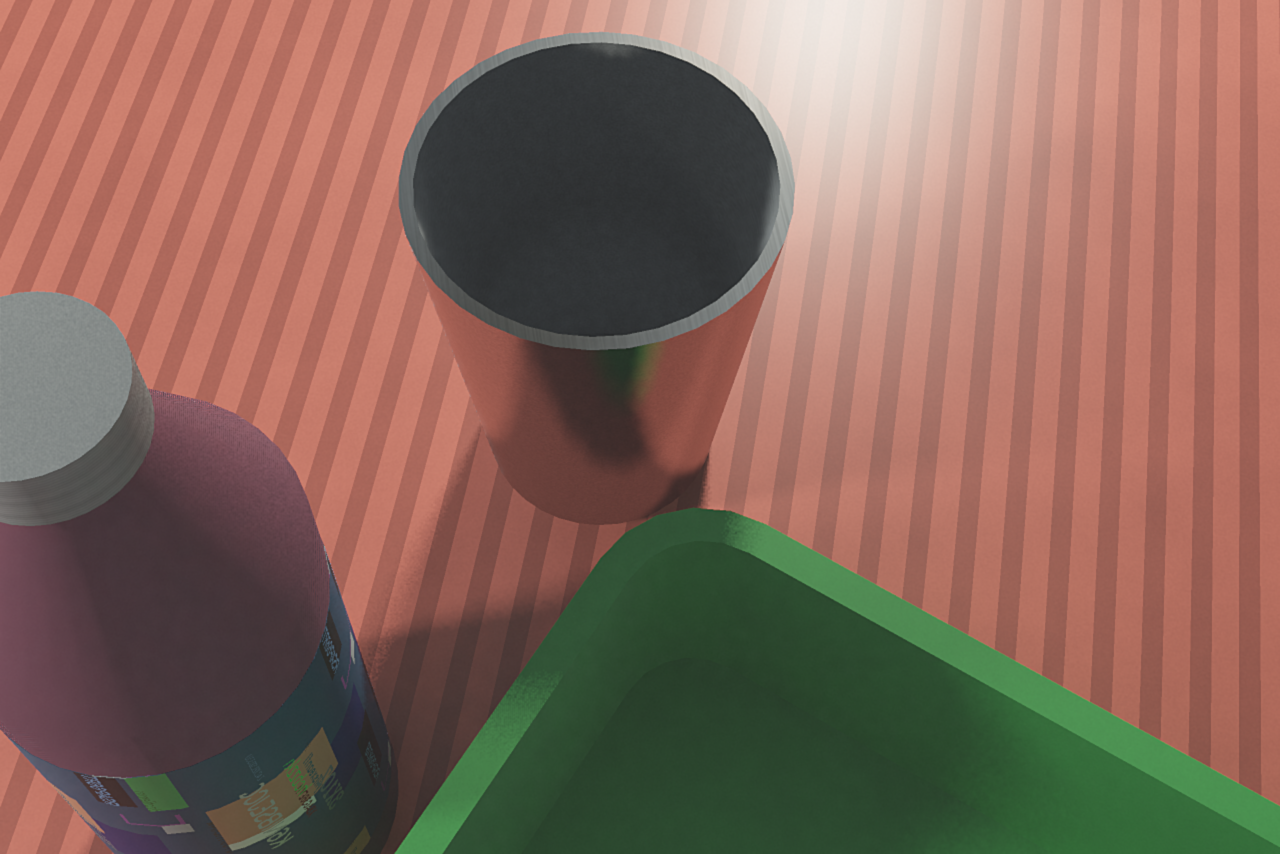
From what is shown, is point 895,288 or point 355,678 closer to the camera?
point 355,678

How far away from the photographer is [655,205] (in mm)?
405

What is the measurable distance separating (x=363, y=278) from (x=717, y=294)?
106 mm

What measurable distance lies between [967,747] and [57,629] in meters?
0.19

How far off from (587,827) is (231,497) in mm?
152

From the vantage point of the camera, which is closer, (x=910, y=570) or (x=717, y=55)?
(x=910, y=570)

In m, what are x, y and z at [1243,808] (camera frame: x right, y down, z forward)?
(0.113, 0.072, 0.323)

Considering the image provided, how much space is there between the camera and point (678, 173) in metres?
0.39

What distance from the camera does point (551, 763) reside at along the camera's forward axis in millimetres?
364

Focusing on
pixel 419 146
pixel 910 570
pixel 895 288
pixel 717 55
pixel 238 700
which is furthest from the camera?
pixel 717 55

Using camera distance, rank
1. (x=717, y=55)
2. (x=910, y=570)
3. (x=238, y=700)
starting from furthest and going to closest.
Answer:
(x=717, y=55), (x=910, y=570), (x=238, y=700)

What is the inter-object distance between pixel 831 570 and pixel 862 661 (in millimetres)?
25

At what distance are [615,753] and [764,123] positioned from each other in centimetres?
14.5

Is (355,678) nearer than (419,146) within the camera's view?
Yes

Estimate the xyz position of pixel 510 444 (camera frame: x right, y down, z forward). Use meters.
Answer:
(-0.030, 0.004, 0.394)

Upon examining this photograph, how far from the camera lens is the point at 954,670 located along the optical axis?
13.30 inches

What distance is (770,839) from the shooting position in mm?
383

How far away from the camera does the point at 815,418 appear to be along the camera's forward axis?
44.0 centimetres

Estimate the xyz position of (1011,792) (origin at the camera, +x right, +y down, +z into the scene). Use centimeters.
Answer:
(7.9, 7.8, 36.9)

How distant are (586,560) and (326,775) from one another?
0.364ft

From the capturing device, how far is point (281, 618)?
10.75 inches

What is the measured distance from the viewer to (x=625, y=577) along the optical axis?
0.34 meters

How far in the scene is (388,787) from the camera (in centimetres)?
37.5
